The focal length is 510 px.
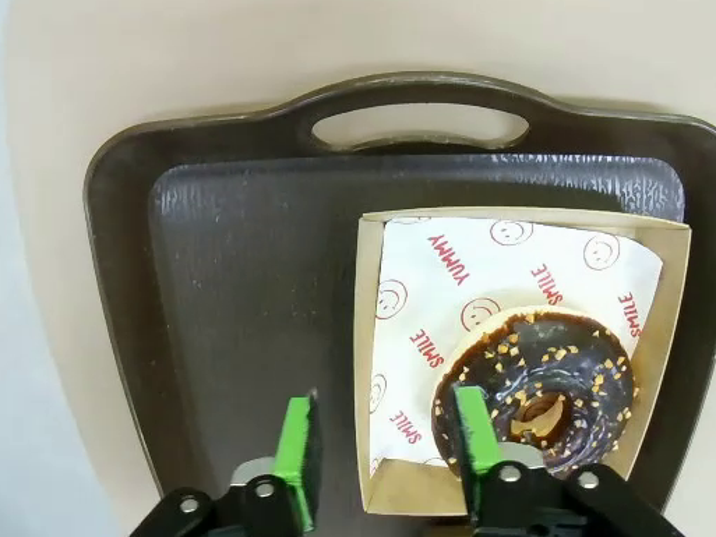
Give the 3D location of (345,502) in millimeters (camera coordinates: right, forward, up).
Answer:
(-8, 269, -134)

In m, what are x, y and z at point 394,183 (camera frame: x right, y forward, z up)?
(0.015, 0.211, 0.036)

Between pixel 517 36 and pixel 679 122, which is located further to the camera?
pixel 517 36

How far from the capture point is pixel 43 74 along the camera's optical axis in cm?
21.1

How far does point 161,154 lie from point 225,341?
3.73 inches

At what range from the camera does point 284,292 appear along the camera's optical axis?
23.1 centimetres

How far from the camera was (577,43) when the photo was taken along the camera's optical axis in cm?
18.6

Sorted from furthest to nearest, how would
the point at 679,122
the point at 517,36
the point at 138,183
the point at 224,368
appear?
the point at 224,368 > the point at 138,183 > the point at 517,36 > the point at 679,122

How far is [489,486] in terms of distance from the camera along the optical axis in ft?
0.32

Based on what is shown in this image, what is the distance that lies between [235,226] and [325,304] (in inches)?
2.14

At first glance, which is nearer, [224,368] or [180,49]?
[180,49]

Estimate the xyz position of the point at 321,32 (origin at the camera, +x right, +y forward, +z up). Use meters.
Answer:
(-0.016, 0.196, 0.099)

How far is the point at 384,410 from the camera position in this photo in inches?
8.28

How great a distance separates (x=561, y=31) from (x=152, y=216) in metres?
0.20

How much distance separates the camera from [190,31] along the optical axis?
0.20m

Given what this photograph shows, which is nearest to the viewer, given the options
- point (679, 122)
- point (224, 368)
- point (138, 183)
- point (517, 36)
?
point (679, 122)

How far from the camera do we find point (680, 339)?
213 mm

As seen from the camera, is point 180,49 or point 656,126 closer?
point 656,126

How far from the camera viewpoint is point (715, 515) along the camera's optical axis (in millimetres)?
262

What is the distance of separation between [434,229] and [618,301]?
8.6cm

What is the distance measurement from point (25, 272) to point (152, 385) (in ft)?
0.34

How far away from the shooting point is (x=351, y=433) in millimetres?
252

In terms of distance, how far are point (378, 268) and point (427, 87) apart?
0.226 ft
